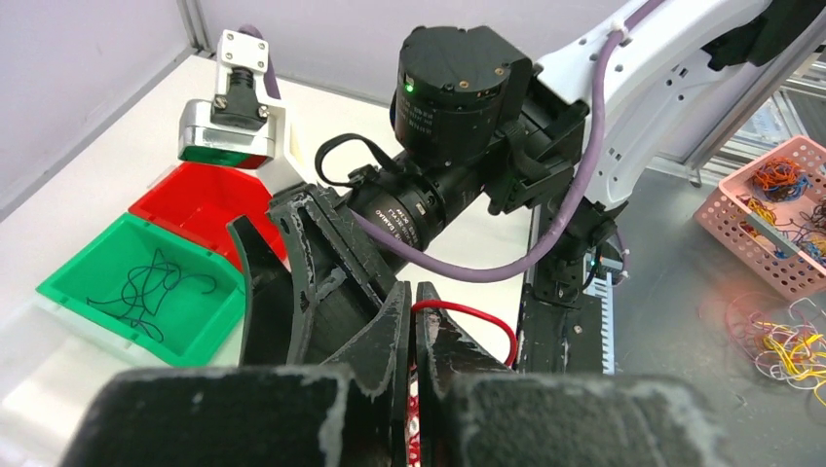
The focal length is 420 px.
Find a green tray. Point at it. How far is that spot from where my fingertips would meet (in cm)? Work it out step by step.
Where the fingertips would meet: at (414, 287), depth ~ 14.9 cm
Green tray: at (147, 284), depth ~ 52.8 cm
Ahead = object depth - fingertip depth = 52.8 - 14.9 = 37.9 cm
Right of the fingertips ~ -34.3 cm
Down from the fingertips ~ 4.4 cm
Straight-line distance = sqrt(ahead**2 + right**2 + down**2) = sqrt(37.9**2 + (-34.3)**2 + 4.4**2) = 51.3 cm
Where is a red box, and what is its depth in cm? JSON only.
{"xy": [205, 195], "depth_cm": 60.4}
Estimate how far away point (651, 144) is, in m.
0.44
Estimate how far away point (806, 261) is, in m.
0.60
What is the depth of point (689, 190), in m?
0.78
